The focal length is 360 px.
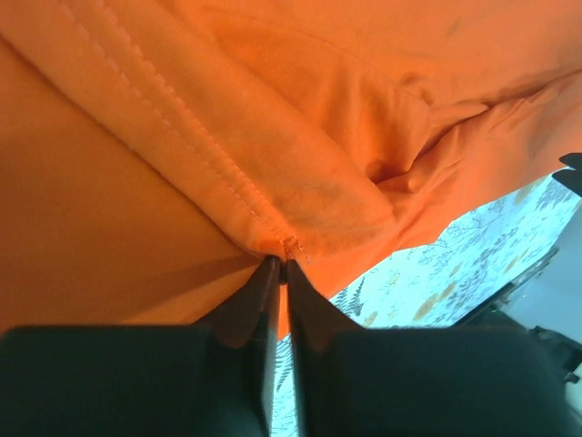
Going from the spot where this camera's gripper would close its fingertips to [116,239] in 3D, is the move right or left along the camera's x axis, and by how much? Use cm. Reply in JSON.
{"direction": "left", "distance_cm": 5.1}

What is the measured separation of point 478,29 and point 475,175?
0.354 ft

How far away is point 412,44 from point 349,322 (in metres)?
0.121

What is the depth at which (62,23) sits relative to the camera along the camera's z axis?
77mm

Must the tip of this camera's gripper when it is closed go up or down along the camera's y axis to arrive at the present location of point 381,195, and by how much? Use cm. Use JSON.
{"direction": "up", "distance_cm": 2.9}

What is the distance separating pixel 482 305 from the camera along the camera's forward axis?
22.94 inches

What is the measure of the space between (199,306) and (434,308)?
34.6 cm

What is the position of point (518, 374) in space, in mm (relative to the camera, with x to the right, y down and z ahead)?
(20, 13, 31)

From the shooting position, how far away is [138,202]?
0.110 m

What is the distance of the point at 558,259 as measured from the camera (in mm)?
744

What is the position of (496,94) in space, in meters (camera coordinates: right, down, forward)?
(0.127, -0.076, 0.210)

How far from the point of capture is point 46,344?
0.032 metres

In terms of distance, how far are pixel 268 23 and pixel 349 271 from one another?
13.2cm

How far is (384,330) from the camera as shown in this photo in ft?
0.109

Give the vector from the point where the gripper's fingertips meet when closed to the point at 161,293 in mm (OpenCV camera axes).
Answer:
(-44, 8, -19)

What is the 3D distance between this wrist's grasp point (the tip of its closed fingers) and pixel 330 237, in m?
0.025

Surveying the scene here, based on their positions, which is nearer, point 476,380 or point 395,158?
point 476,380

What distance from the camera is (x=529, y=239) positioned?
0.535 meters

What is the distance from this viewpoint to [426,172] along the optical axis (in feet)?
0.597

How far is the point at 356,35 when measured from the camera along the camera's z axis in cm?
12.7

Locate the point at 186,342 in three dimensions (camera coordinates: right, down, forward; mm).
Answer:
(-9, 11, 33)

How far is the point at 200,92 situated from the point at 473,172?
21.2cm

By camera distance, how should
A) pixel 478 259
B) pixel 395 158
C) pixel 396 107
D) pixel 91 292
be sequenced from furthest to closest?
1. pixel 478 259
2. pixel 395 158
3. pixel 396 107
4. pixel 91 292

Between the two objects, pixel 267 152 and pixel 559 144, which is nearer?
pixel 267 152

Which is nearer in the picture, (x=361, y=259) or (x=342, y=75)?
(x=342, y=75)

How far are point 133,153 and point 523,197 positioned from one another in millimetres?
423

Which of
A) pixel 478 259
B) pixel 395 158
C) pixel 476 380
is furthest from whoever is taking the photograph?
pixel 478 259
